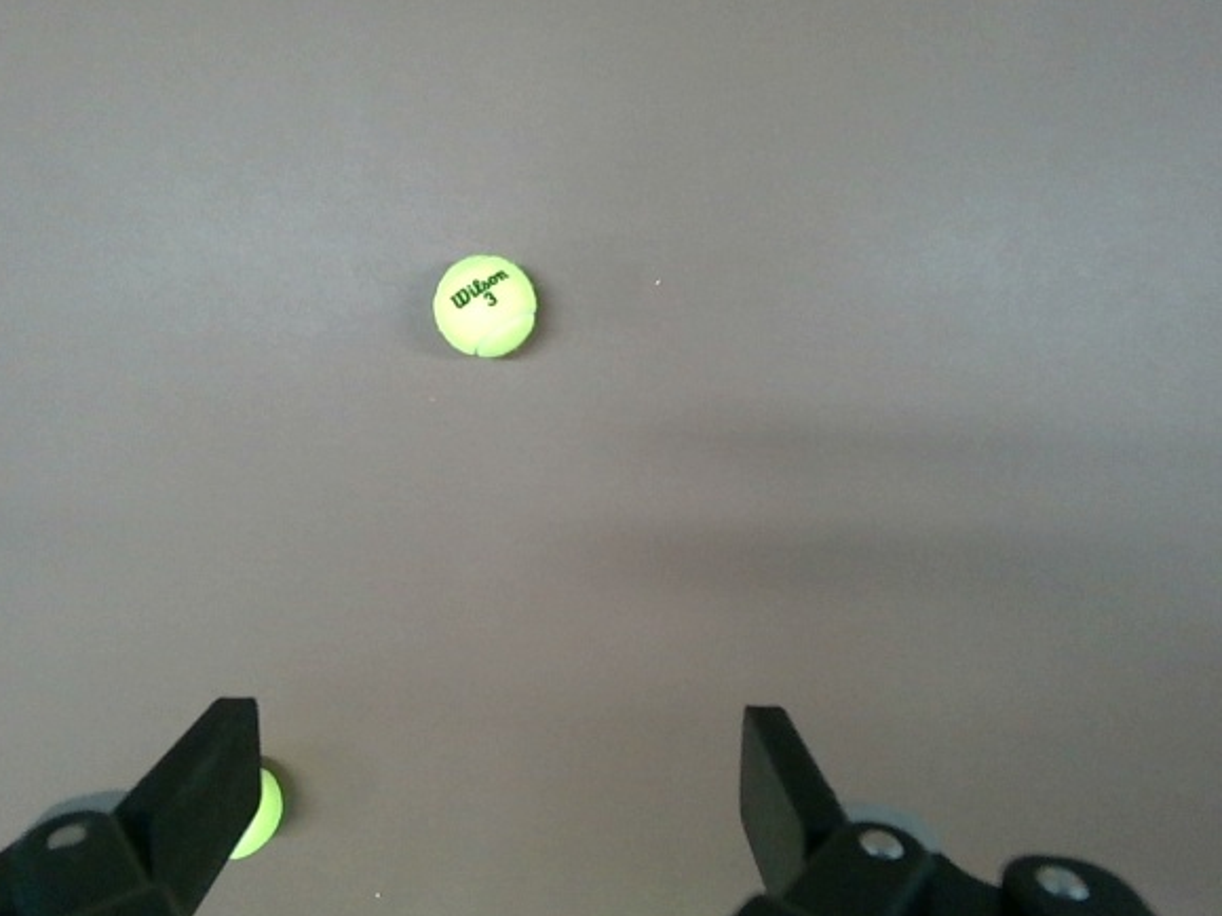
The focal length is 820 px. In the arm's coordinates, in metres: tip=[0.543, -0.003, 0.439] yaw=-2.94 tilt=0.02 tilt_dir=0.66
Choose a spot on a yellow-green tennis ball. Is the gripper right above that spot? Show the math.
Yellow-green tennis ball: at (484, 300)
Going straight down, the gripper lands at: (549, 468)
Error right in the picture ~ -0.039 m
Error up in the picture ~ 0.119 m
Picture right, in the arm's axes = (cos(yaw), sin(yaw)) = (cos(-2.94), sin(-2.94)) = (-0.980, -0.200)
Picture up, in the arm's axes = (-sin(yaw), cos(yaw)) = (0.200, -0.980)
Move = error right * picture right + error up * picture up = -0.039 * (-0.980, -0.200) + 0.119 * (0.200, -0.980) = (0.062, -0.109) m
New position = tip + move = (0.543, -0.003) + (0.062, -0.109) = (0.605, -0.112) m
Length of the move = sqrt(0.062**2 + (-0.109)**2) = 0.125 m
Lined up (within 0.02 m)? 0.125 >= 0.02, so no
